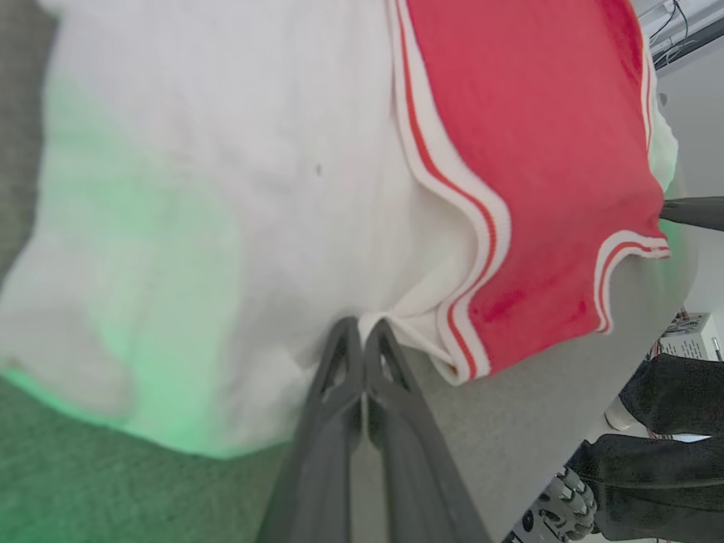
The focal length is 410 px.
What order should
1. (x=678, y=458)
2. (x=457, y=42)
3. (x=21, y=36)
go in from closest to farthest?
(x=21, y=36) < (x=457, y=42) < (x=678, y=458)

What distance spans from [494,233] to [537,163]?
0.188ft

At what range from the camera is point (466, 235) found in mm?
137

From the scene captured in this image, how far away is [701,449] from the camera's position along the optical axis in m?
0.581

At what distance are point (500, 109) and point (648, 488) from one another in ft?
2.303

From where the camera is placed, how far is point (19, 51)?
0.069 metres

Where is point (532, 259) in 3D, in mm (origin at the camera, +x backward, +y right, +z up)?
(-168, 70, 5)

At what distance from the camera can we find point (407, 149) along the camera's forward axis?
0.423 feet

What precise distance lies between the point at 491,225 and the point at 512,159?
0.042 m

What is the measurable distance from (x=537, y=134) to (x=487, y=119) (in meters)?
0.036

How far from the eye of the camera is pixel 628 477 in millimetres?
627

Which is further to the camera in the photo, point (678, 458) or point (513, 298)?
point (678, 458)

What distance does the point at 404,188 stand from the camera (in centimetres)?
12.6

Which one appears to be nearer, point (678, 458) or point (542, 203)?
point (542, 203)

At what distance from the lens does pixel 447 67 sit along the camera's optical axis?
0.147 metres

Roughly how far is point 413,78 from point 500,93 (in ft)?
0.175

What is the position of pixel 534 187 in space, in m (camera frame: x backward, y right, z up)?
(-0.169, 0.071, 0.035)

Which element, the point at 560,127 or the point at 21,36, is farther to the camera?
the point at 560,127

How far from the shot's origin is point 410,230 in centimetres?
12.7

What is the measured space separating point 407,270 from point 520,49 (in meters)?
0.132

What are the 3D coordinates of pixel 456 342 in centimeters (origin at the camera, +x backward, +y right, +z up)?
(-13.2, 3.0, -2.3)

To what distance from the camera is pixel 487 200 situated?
0.457ft

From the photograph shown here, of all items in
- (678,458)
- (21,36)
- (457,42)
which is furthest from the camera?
(678,458)
